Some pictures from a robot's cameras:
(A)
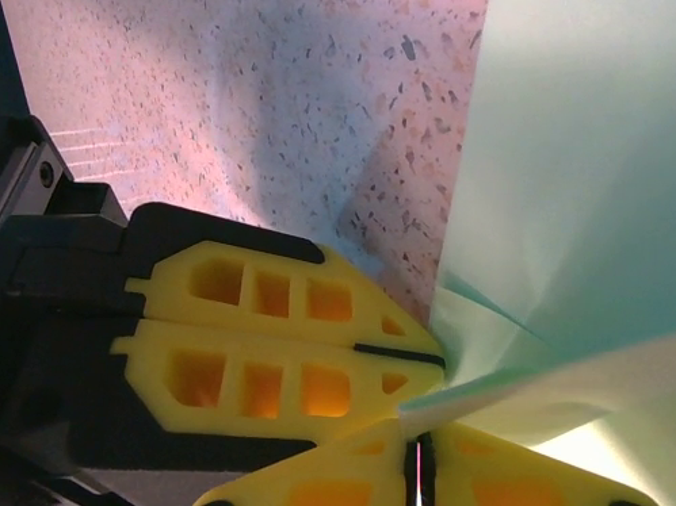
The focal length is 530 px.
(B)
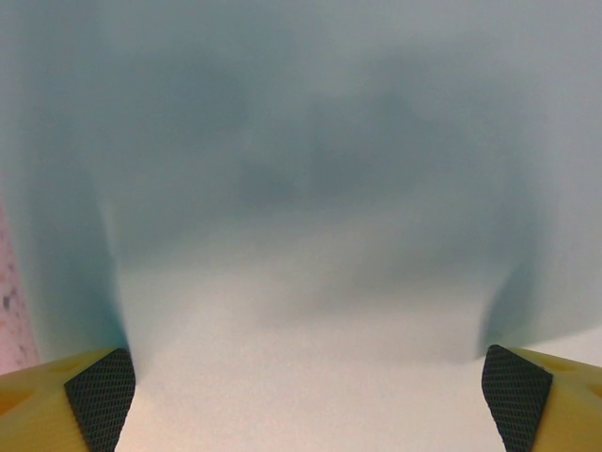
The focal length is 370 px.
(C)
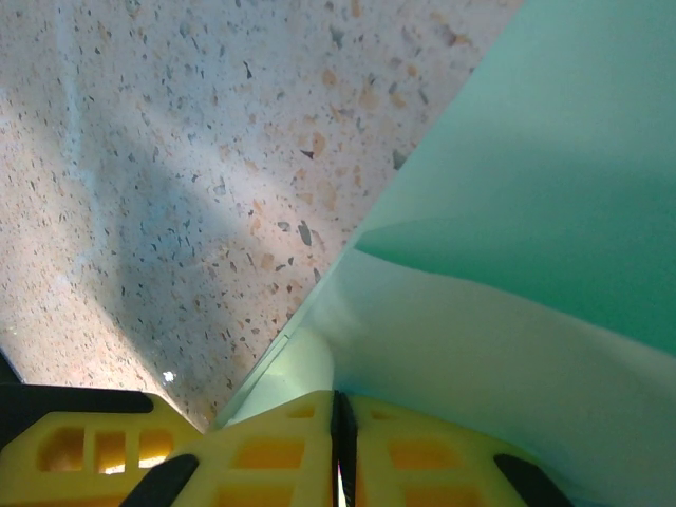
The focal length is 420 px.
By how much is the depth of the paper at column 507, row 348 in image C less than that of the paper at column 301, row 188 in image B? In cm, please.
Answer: 2.1 cm.
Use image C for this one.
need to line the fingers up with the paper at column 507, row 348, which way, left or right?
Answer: Right.
